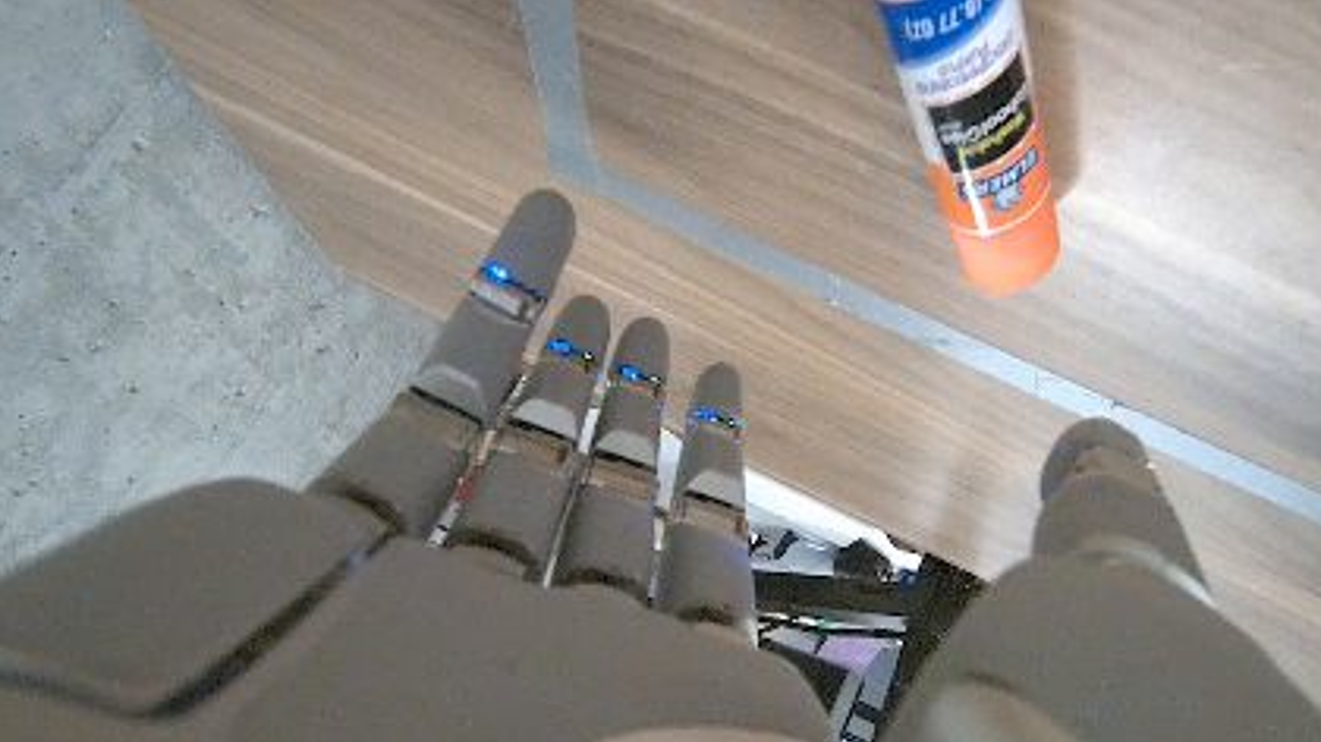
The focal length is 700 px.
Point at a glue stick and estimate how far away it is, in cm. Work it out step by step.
Position in the image: (960, 61)
Edge pixels: (898, 78), (1028, 53)
Size in pixels = sqrt((1028 - 898)^2 + (78 - 53)^2) = 132 px
Actual size: about 2.6 cm
Distance = focal length * actual size / size in pixels = 700 * 2.6 / 132 = 13.8 cm
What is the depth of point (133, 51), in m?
0.329
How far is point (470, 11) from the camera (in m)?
0.223
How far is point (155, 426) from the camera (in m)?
0.431
